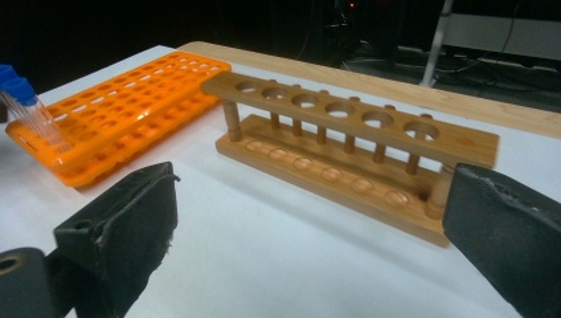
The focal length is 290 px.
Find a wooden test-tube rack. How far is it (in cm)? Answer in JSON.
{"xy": [396, 191], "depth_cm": 24.7}
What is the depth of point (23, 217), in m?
0.275
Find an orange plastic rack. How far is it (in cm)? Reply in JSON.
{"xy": [118, 115], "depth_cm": 31.3}
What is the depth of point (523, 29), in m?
1.269
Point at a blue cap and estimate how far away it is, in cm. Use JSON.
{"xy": [17, 88], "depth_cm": 22.5}
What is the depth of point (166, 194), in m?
0.078
